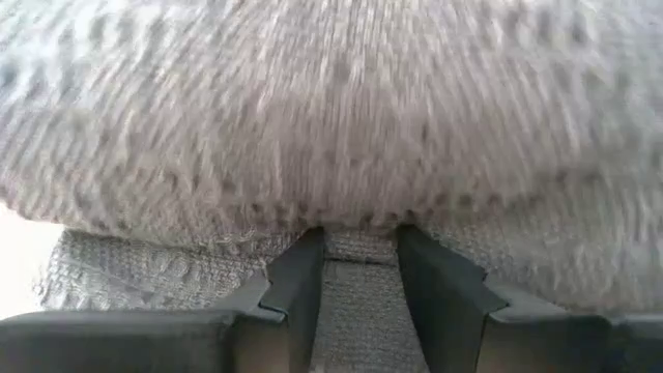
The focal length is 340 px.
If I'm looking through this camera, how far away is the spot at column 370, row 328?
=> Its depth is about 10.1 cm.
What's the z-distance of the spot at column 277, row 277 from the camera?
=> I'd estimate 7.1 cm.
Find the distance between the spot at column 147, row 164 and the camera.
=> Its depth is about 9.1 cm.
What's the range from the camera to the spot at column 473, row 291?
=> Depth: 6.5 cm.
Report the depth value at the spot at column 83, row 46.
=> Somewhere near 8.9 cm.
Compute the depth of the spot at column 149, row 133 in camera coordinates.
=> Its depth is about 8.8 cm.
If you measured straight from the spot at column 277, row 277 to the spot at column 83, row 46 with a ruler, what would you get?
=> Estimated: 8.2 cm.
